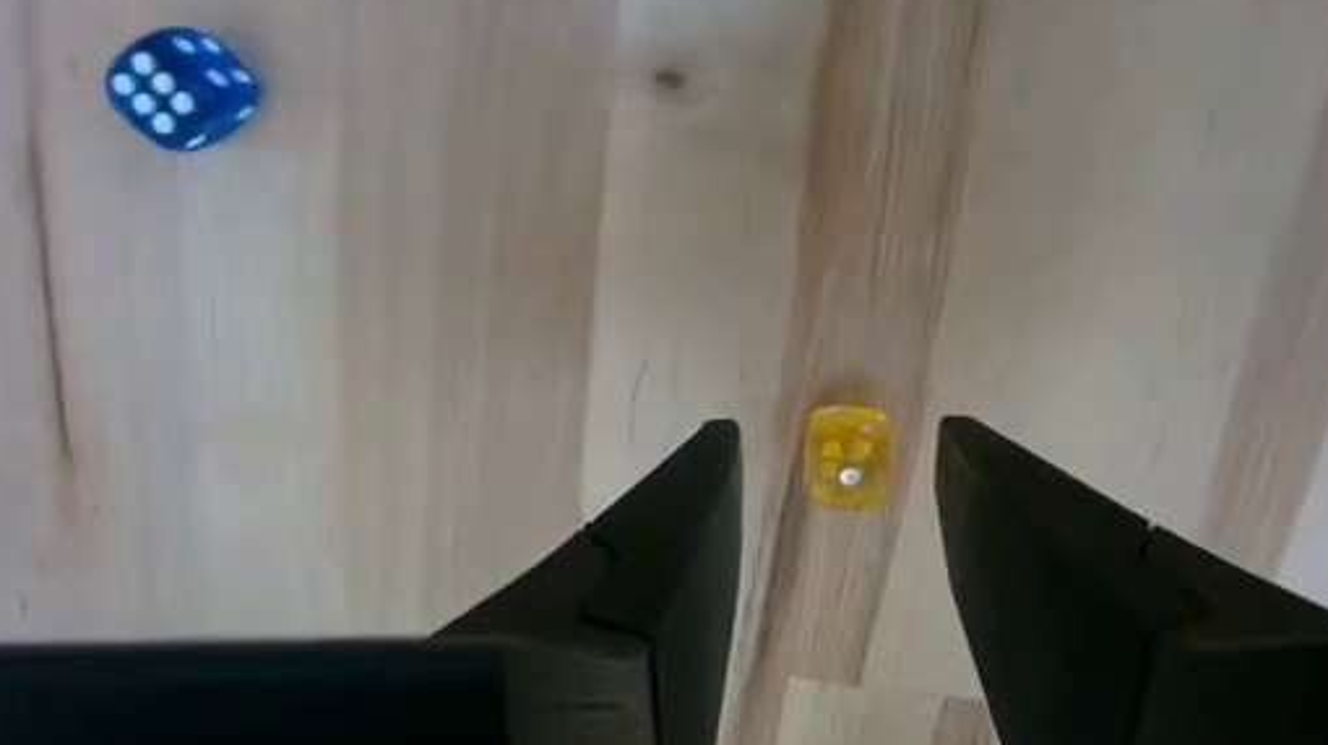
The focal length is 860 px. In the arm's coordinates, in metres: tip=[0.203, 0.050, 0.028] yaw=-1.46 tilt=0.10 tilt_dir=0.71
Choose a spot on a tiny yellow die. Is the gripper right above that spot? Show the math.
Tiny yellow die: at (847, 451)
Going straight down, the gripper lands at: (849, 373)
Gap right in the image ≈ 0.001 m
Gap up in the image ≈ -0.013 m
Image right, in the arm's axes = (cos(yaw), sin(yaw)) = (cos(-1.46), sin(-1.46)) = (0.111, -0.994)
Image up, in the arm's axes = (-sin(yaw), cos(yaw)) = (0.994, 0.111)
Move = gap right · image right + gap up · image up = 0.001 · (0.111, -0.994) + (-0.013) · (0.994, 0.111) = (-0.013, -0.002) m
New position = tip + move = (0.203, 0.050) + (-0.013, -0.002) = (0.190, 0.048) m
Length of the move = √((-0.013)² + (-0.002)²) = 0.013 m
Lined up (within 0.02 m)? 0.013 < 0.02, so yes
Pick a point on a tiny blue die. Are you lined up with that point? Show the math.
Tiny blue die: at (186, 84)
Going straight down, the gripper lands at: (849, 373)
Gap right in the image ≈ -0.097 m
Gap up in the image ≈ 0.048 m
Image right, in the arm's axes = (cos(yaw), sin(yaw)) = (cos(-1.46), sin(-1.46)) = (0.111, -0.994)
Image up, in the arm's axes = (-sin(yaw), cos(yaw)) = (0.994, 0.111)
Move = gap right · image right + gap up · image up = -0.097 · (0.111, -0.994) + 0.048 · (0.994, 0.111) = (0.037, 0.102) m
New position = tip + move = (0.203, 0.050) + (0.037, 0.102) = (0.240, 0.152) m
Length of the move = √(0.037² + 0.102²) = 0.109 m
Lined up (within 0.02 m)? 0.109 ≥ 0.02, so no
